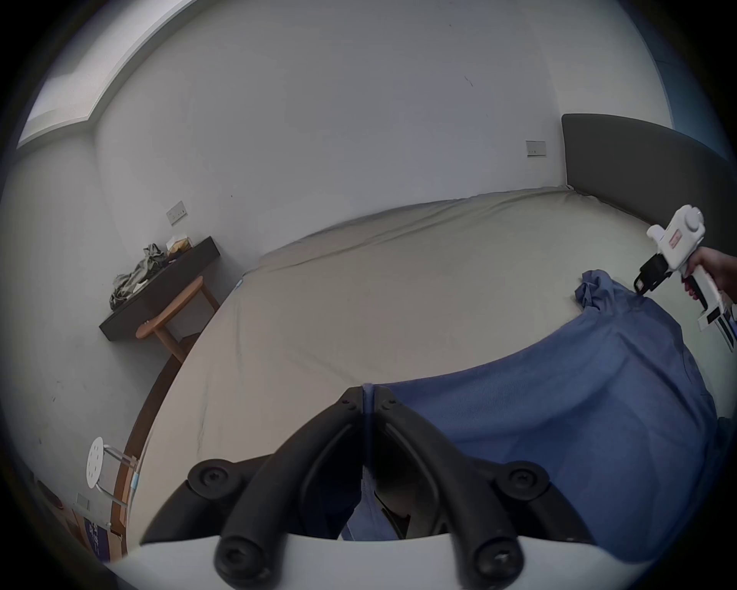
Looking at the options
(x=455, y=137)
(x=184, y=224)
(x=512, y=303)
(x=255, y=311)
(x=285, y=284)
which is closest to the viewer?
(x=512, y=303)

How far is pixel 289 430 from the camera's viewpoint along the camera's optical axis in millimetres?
286

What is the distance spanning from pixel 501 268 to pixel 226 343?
2.483ft

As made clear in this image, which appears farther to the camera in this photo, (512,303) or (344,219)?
(344,219)

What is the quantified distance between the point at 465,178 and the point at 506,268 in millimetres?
772

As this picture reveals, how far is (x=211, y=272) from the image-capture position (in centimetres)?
119.3

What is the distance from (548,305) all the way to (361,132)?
1.011m

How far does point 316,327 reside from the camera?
481 mm

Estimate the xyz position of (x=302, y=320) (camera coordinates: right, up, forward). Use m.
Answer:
(-0.165, -0.059, 0.520)

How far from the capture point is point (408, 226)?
84.3 centimetres

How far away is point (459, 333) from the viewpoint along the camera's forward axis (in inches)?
14.07

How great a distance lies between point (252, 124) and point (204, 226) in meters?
0.652

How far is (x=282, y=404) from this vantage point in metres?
0.330

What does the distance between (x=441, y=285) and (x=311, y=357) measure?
32.3cm

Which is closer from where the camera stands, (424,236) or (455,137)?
(424,236)

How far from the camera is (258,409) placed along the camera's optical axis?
32.9 cm

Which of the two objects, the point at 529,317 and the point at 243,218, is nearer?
the point at 529,317

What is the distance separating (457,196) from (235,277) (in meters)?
1.404

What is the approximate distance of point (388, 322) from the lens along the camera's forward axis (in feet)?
1.416

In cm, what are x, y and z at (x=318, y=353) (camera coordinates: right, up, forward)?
(-10.0, -11.3, 41.2)

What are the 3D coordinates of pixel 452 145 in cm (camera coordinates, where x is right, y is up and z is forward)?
(41.7, 75.4, 87.5)

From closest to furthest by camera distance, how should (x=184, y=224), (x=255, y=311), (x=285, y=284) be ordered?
(x=255, y=311) → (x=285, y=284) → (x=184, y=224)

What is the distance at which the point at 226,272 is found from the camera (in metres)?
1.203
